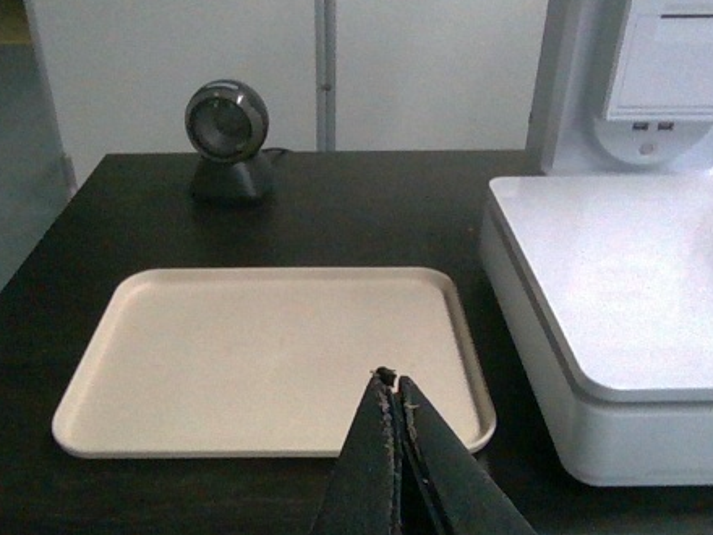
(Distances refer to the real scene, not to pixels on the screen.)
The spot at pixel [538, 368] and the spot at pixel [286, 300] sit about 9.0 in from each other.
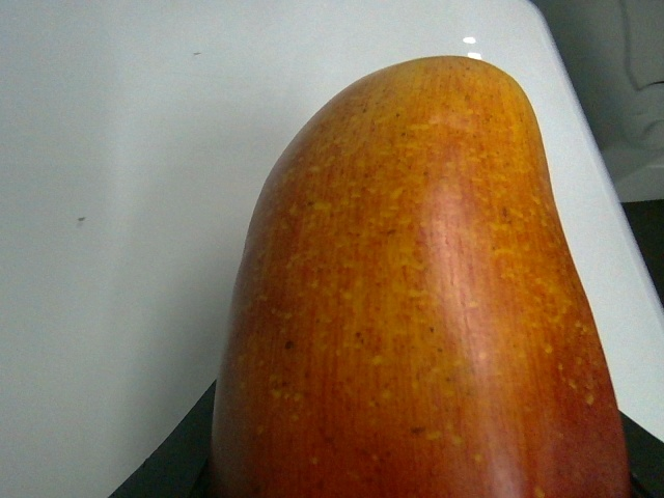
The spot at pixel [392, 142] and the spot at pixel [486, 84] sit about 0.8 in from each other.
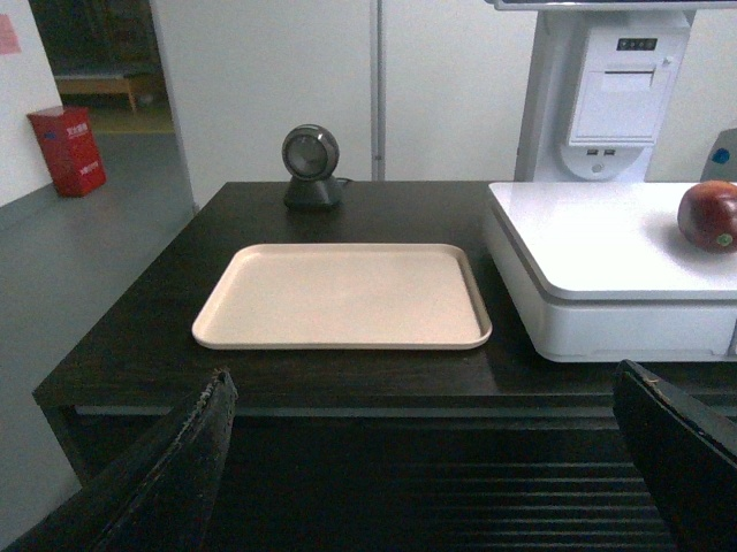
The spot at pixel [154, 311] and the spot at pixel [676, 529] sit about 20.5 in from each other.
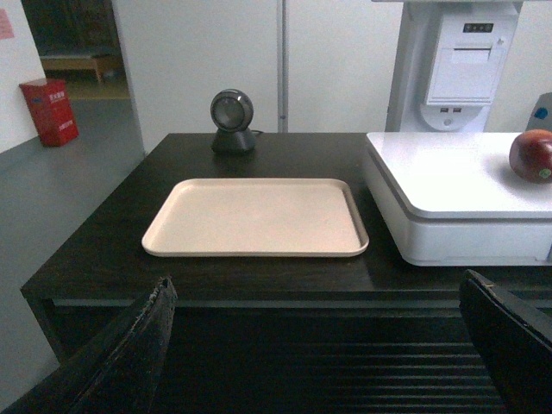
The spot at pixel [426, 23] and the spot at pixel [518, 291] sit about 17.9 in from each other.
